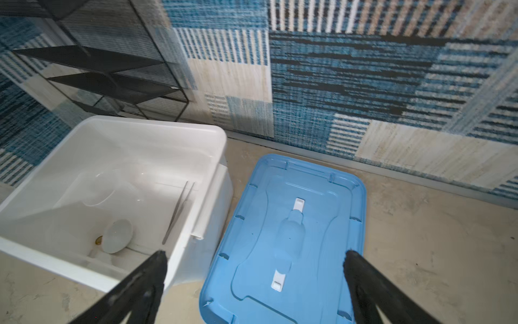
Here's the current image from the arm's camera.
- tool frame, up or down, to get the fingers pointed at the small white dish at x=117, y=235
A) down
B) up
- A) down
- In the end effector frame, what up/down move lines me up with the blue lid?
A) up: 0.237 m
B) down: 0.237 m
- B) down: 0.237 m
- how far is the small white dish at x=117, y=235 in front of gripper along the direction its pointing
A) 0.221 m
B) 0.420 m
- A) 0.221 m
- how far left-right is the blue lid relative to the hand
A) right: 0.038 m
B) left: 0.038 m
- A) right: 0.038 m
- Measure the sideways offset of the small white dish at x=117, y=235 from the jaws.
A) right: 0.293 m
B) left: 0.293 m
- B) left: 0.293 m
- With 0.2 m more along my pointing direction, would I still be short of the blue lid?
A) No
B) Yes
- A) No
